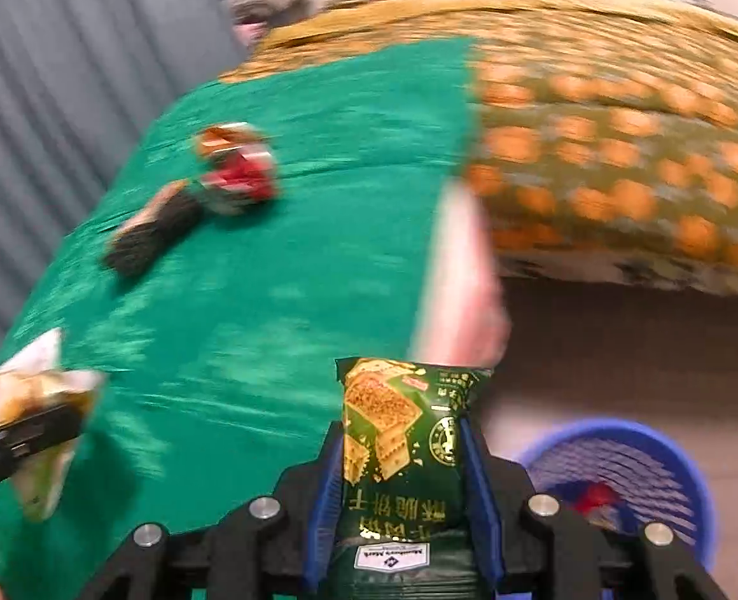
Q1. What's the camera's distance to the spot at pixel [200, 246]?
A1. roughly 0.338 m

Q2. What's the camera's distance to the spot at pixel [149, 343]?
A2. roughly 0.269 m

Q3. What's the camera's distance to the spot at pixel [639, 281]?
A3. roughly 0.513 m

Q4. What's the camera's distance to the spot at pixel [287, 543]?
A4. roughly 0.068 m

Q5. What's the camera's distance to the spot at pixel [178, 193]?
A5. roughly 0.355 m

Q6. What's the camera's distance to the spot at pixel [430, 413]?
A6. roughly 0.105 m

